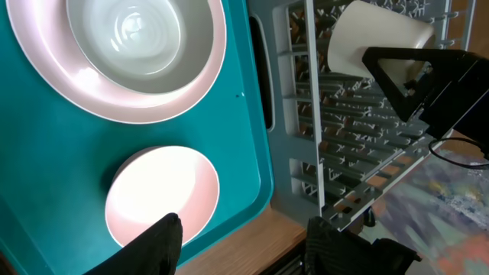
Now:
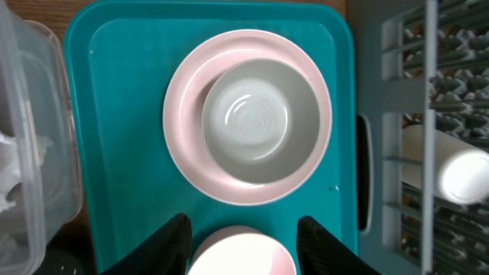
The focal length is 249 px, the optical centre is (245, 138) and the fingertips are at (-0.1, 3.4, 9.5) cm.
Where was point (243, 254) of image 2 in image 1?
[163, 171]
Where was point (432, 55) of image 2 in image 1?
out of view
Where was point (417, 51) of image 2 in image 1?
out of view
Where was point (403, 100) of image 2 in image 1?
out of view
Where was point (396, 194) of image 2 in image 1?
[292, 86]
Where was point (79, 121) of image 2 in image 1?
out of view
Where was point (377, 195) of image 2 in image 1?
[276, 92]
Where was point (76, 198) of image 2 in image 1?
out of view
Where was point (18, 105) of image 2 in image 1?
out of view
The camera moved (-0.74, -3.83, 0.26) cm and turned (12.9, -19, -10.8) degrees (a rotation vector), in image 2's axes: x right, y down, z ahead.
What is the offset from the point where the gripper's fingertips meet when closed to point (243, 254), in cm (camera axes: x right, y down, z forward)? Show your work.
In image 1: (163, 171)
Lens distortion: small
With the camera's turn undone = (163, 171) rotated by (-12.9, 19, 10.8) degrees = (236, 219)
Parallax in y = 219 - 254 = -35 px
Pixels from centre = 219 - 138 = 81 px
Depth = (focal length × move down - pixels from centre × move ahead) / parallax = (249 × (-3.83) - 81 × 0.26) / (-35) = (-953.67 - 21.06) / (-35) = -974.73 / (-35) = 27.8 cm
Right of the camera = (x - centre x) × depth / focal length = (243 - 245) × 27.8 / 249 = -0.2 cm
Down from the camera = (y - centre y) × depth / focal length = (254 - 138) × 27.8 / 249 = 13.0 cm
From the fingertips = (right, down, depth) - fingertips = (-0.2, 13.0, 27.8) - (-0.1, 3.4, 9.5) = (-0.1, 9.6, 18.3) cm
Between the fingers? no
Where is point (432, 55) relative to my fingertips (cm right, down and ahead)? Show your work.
In image 1: out of view, so can't triangulate
Estimated depth ≈ 22.0 cm
Right of the camera ≈ 16.8 cm
Down from the camera ≈ -7.4 cm
From the fingertips = (right, down, depth) - fingertips = (16.8, -7.4, 22.0) - (-0.1, 3.4, 9.5) = (16.9, -10.8, 12.5) cm
Between the fingers? no
